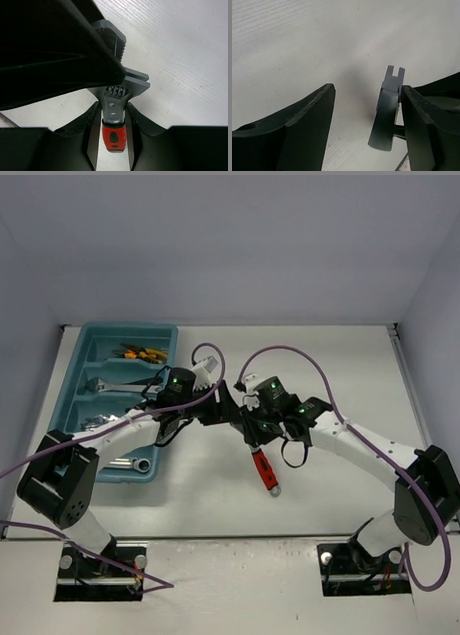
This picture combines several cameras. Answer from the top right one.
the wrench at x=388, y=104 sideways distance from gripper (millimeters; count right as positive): +14
